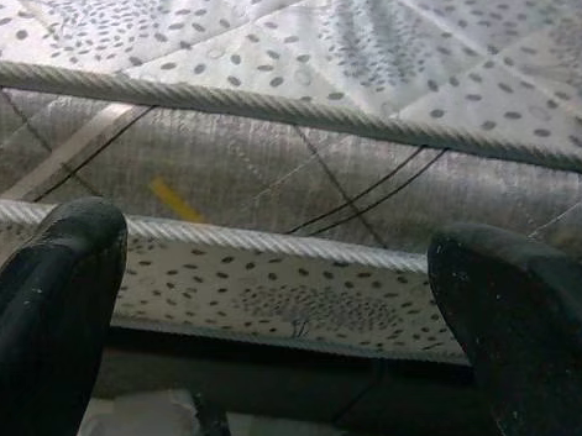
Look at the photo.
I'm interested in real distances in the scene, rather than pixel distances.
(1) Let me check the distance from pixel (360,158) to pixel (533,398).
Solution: Looks like 18.0 cm.
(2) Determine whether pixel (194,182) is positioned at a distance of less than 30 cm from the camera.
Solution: Yes.
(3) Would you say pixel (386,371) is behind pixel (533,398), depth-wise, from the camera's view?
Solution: Yes.
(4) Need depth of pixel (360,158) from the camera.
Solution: Maybe 24.5 cm.
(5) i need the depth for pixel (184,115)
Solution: Depth: 23.5 cm.
